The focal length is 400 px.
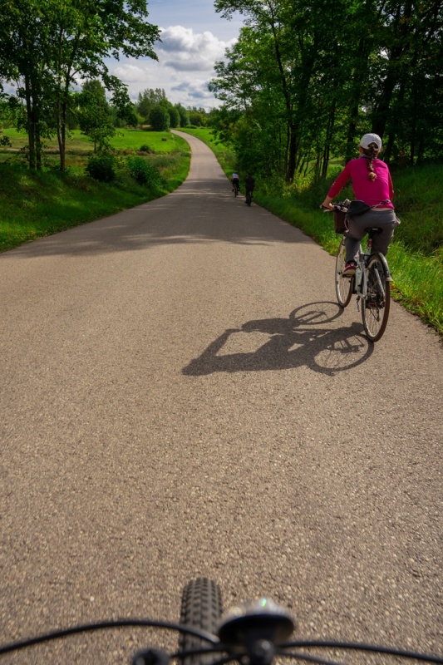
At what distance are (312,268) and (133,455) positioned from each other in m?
6.38

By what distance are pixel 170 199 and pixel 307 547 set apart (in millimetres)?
25273

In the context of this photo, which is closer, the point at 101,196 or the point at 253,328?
the point at 253,328

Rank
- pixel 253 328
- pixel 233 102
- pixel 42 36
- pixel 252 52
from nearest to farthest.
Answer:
pixel 253 328, pixel 42 36, pixel 252 52, pixel 233 102

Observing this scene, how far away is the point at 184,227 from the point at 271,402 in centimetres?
1124

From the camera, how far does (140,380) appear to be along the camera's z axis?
12.1ft

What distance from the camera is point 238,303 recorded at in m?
5.92

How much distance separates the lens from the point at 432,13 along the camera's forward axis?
45.0ft

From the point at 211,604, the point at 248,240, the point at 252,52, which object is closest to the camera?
the point at 211,604

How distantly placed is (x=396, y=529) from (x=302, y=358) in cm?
220

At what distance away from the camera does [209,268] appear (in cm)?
800

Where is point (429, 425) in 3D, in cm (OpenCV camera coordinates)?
(160, 72, 310)

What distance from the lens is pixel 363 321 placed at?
15.9ft

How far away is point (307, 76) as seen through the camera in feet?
64.1

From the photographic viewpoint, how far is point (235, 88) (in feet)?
107

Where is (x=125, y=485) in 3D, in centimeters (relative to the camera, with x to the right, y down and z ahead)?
(-58, 92, 242)

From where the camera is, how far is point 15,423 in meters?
3.01

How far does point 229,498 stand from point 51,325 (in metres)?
3.53

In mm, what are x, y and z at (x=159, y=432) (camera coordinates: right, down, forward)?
(-456, 732, 2938)

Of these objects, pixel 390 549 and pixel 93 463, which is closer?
pixel 390 549

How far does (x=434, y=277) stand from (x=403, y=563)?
18.2 feet

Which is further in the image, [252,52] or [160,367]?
[252,52]

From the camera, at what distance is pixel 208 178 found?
46406 millimetres
